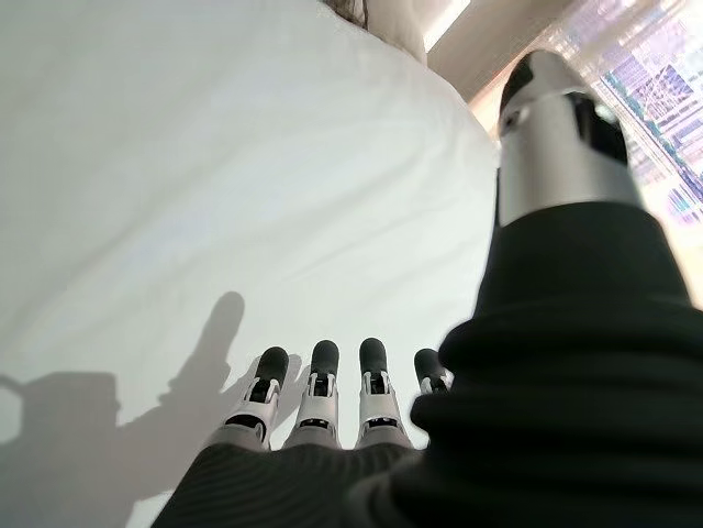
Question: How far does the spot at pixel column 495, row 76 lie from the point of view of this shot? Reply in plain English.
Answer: 2.62 metres, roughly.

